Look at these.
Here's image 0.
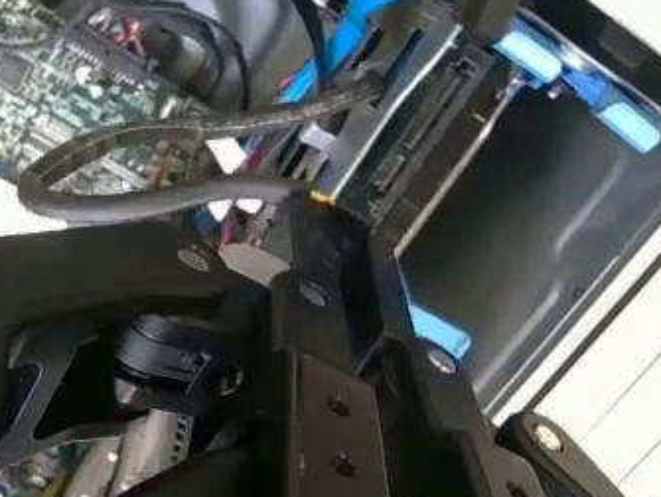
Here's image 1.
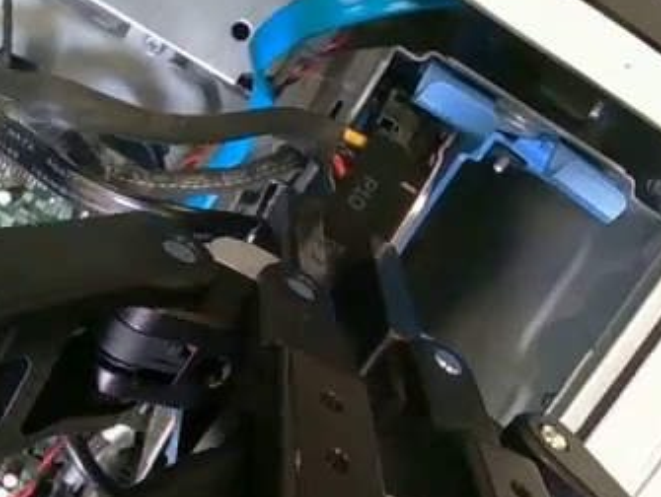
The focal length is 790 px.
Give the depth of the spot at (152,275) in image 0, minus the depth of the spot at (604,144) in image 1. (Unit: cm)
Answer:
-5.8 cm
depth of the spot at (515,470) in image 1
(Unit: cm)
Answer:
10.0 cm
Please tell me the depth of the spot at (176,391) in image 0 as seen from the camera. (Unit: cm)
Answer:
10.9 cm
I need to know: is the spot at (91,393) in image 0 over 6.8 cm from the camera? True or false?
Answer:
true
